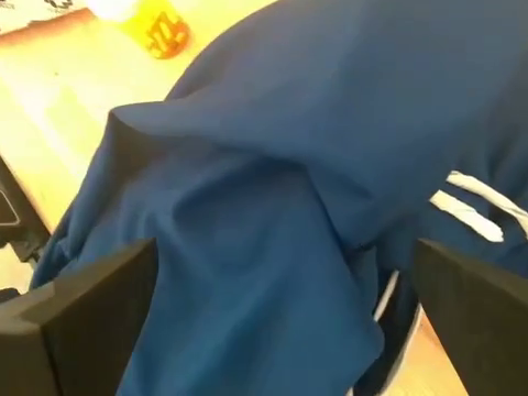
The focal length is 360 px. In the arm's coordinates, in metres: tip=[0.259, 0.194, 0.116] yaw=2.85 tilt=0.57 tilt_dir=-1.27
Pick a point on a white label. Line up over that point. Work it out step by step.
White label: pixel (475, 219)
Where the gripper would land: (300, 256)
Gap right in the picture: about 0.067 m
Gap up in the picture: about 0.015 m
Picture right, in the arm's axes = (cos(yaw), sin(yaw)) = (cos(2.85), sin(2.85)) = (-0.958, 0.287)
Picture up, in the arm's axes = (-sin(yaw), cos(yaw)) = (-0.287, -0.958)
Move = gap right * picture right + gap up * picture up = 0.067 * (-0.958, 0.287) + 0.015 * (-0.287, -0.958) = (-0.068, 0.005) m
Goal = tip + move = (0.259, 0.194) + (-0.068, 0.005) = (0.191, 0.199) m
Distance to move = sqrt((-0.068)^2 + 0.005^2) = 0.068 m
Already lined up (within 0.02 m)? 0.068 >= 0.02, so no
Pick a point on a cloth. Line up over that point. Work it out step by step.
Cloth: pixel (277, 220)
Where the gripper would land: (300, 256)
Gap right in the picture: about -0.009 m
Gap up in the picture: about 0.013 m
Picture right, in the arm's axes = (cos(yaw), sin(yaw)) = (cos(2.85), sin(2.85)) = (-0.958, 0.287)
Picture up, in the arm's axes = (-sin(yaw), cos(yaw)) = (-0.287, -0.958)
Move = gap right * picture right + gap up * picture up = -0.009 * (-0.958, 0.287) + 0.013 * (-0.287, -0.958) = (0.005, -0.015) m
Goal = tip + move = (0.259, 0.194) + (0.005, -0.015) = (0.264, 0.179) m
Distance to move = sqrt(0.005^2 + (-0.015)^2) = 0.016 m
Already lined up (within 0.02 m)? 0.016 < 0.02, so yes
